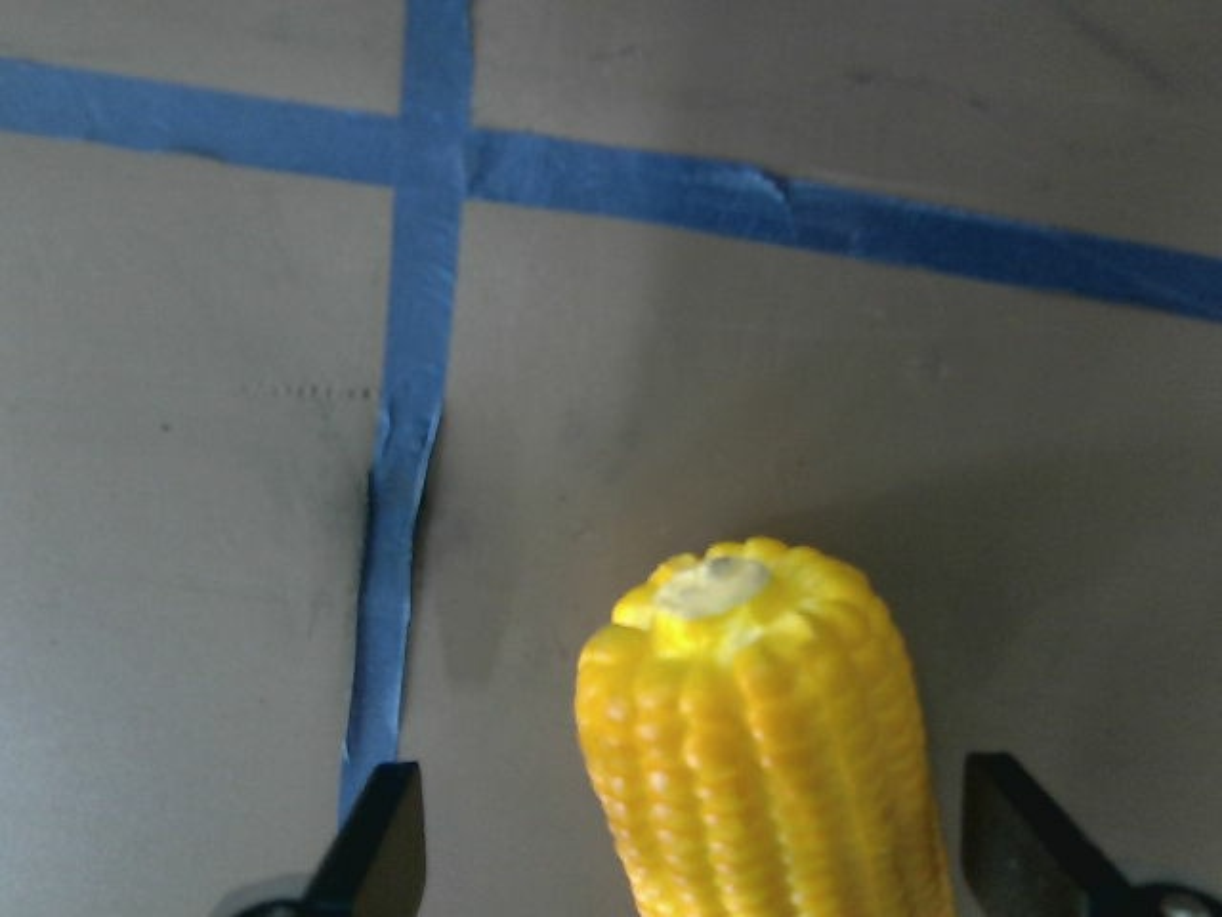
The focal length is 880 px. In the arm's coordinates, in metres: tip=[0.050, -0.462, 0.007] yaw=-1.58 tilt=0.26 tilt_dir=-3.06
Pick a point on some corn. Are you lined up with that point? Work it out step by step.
Corn: at (753, 734)
Going straight down, the gripper lands at: (679, 744)
Error right in the picture ≈ 0.005 m
Error up in the picture ≈ 0.038 m
Picture right, in the arm's axes = (cos(yaw), sin(yaw)) = (cos(-1.58), sin(-1.58)) = (-0.009, -1.000)
Picture up, in the arm's axes = (-sin(yaw), cos(yaw)) = (1.000, -0.009)
Move = error right × picture right + error up × picture up = 0.005 × (-0.009, -1.000) + 0.038 × (1.000, -0.009) = (0.038, -0.005) m
New position = tip + move = (0.050, -0.462) + (0.038, -0.005) = (0.088, -0.467) m
Length of the move = √(0.038² + (-0.005)²) = 0.038 m
Lined up (within 0.02 m)? 0.038 ≥ 0.02, so no
